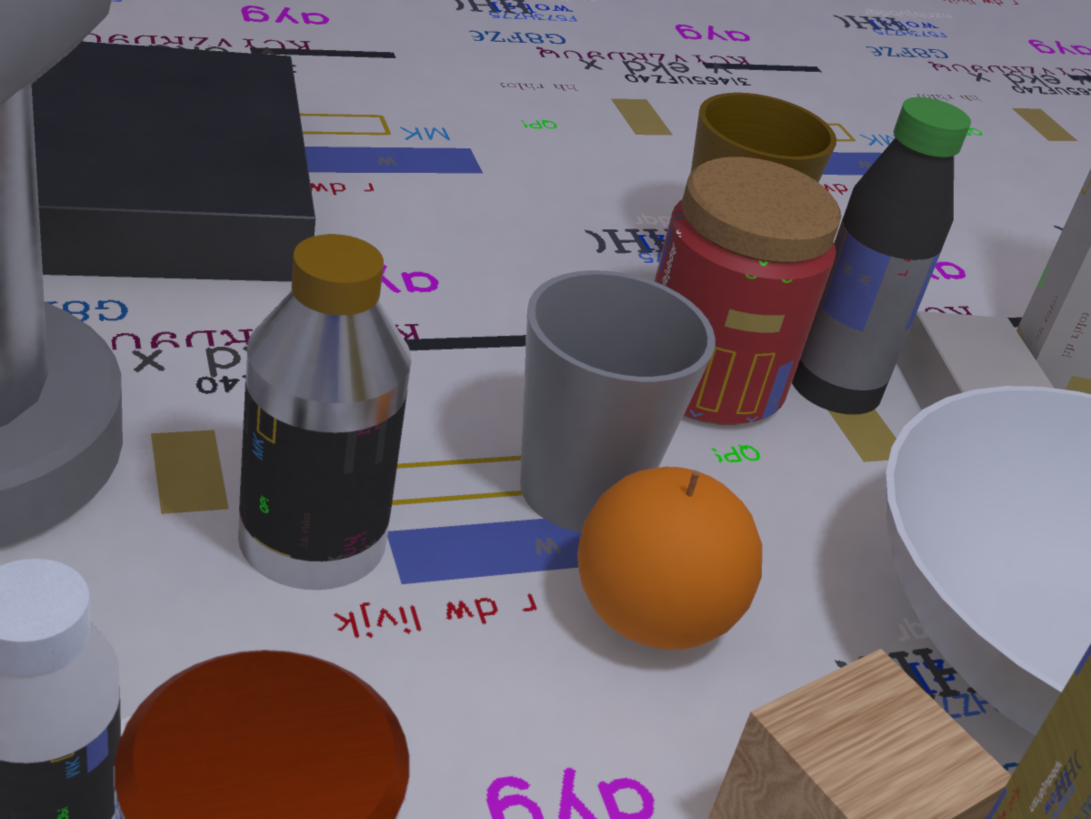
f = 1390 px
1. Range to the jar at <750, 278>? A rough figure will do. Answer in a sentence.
The jar at <750, 278> sits about 23 inches away.
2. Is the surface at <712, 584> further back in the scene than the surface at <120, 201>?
no
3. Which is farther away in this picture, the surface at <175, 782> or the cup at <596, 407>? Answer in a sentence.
I'd go with the cup at <596, 407>.
